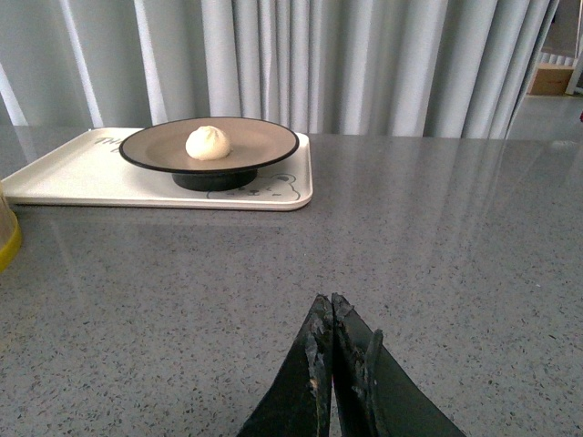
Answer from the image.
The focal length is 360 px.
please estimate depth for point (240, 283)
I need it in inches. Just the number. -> 12.1
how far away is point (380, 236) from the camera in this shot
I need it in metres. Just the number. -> 0.378
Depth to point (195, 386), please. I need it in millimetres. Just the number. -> 222
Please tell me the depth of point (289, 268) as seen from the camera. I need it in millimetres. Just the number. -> 328
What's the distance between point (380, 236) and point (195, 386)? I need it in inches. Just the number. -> 9.2
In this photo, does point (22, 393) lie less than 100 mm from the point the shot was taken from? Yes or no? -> no
